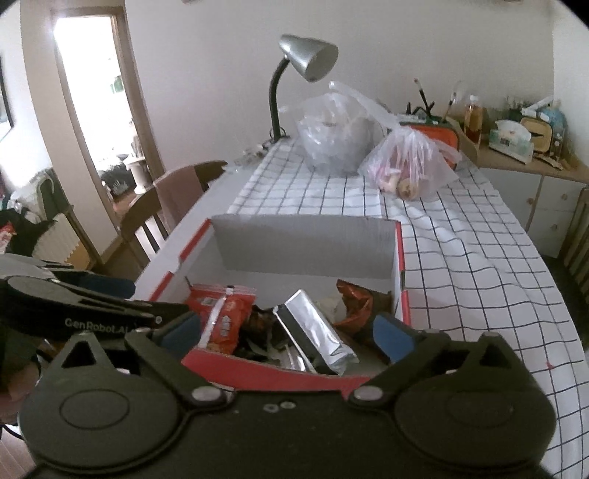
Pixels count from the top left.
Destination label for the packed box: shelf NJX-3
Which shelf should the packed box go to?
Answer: Shelf NJX-3
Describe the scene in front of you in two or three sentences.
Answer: You are at a table with a grid-patterned covering, facing an open box that holds several packets and pouches. Behind the box are some clear plastic bags and a lamp, with cabinets and assorted items along the back. Wooden chairs and a doorway are on the left side of the room.
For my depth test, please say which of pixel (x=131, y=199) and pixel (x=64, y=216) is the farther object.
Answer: pixel (x=131, y=199)
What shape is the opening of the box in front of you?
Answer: The opening of the box is rectangular.
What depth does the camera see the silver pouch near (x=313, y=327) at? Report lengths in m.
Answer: 0.283 m
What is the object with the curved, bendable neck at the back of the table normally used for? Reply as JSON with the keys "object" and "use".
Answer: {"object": "desk lamp", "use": "lighting up a work area"}
